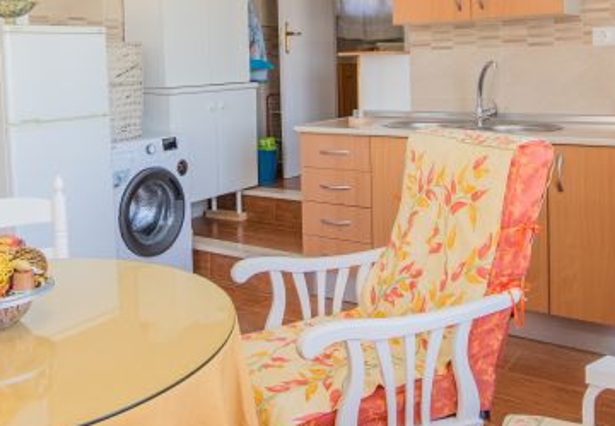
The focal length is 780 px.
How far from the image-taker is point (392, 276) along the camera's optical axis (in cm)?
229

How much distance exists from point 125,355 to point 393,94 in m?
3.41

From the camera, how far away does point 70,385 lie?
128 centimetres

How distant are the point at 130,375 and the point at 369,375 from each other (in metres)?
0.81

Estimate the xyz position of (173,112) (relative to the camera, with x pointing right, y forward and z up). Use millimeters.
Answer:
(-833, 4784, 625)

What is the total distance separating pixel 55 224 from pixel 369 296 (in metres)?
0.95

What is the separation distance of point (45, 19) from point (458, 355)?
11.1 ft

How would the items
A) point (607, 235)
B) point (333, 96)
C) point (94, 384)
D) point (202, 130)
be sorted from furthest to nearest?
point (333, 96), point (202, 130), point (607, 235), point (94, 384)

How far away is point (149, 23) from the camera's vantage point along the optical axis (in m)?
4.74

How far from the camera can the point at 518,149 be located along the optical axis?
1.99m

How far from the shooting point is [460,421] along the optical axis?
6.49ft

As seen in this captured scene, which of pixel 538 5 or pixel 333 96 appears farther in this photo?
pixel 333 96

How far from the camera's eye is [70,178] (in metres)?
3.85

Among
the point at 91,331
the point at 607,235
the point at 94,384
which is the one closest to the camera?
the point at 94,384

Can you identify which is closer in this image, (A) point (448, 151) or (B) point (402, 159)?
(A) point (448, 151)

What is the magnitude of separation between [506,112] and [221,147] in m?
1.91

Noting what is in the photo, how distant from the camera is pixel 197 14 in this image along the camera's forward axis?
16.2 feet

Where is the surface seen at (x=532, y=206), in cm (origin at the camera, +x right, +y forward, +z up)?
(56, 199, 2)

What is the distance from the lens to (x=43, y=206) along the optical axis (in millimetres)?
2323

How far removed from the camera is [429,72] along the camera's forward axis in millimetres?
4390

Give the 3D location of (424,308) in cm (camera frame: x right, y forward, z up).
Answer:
(31, 214, -25)

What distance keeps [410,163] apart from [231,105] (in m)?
3.06

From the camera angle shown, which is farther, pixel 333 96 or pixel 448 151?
pixel 333 96
